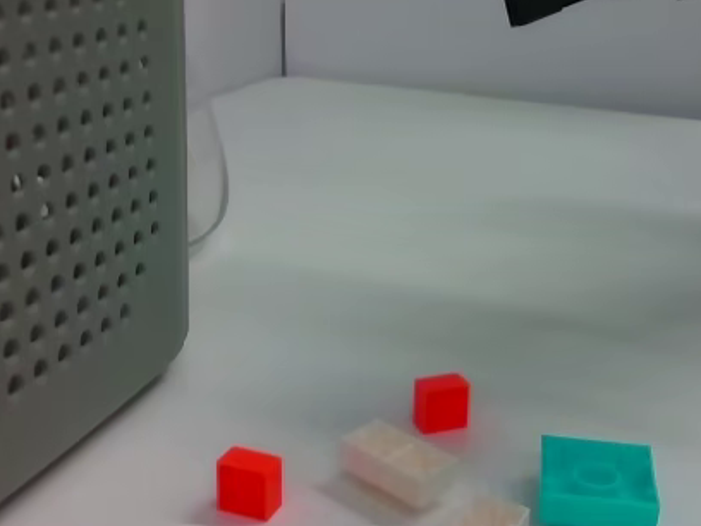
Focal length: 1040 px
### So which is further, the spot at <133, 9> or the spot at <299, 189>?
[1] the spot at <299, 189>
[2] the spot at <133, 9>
[1] the spot at <299, 189>

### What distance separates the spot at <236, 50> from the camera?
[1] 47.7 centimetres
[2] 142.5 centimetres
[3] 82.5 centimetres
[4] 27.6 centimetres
[3] 82.5 centimetres

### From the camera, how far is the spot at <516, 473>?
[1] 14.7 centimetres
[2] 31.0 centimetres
[2] 31.0 centimetres

